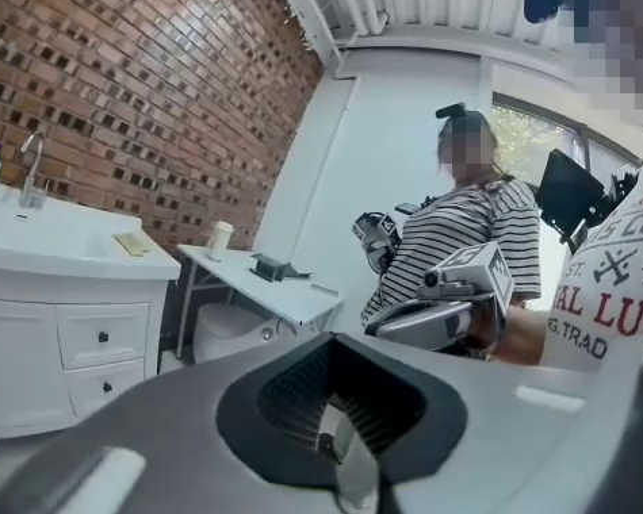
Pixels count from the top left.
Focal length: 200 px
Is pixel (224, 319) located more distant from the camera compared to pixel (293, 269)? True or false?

false

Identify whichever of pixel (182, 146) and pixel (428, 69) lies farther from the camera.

pixel (428, 69)

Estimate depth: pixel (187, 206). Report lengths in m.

about 1.12 meters

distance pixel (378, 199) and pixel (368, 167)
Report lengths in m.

about 0.30 meters

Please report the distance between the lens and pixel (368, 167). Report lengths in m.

about 1.52 meters

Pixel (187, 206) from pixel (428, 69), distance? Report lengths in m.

about 2.44 meters

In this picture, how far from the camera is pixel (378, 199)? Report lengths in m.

about 1.49 meters

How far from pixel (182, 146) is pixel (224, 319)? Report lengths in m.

about 1.06 meters

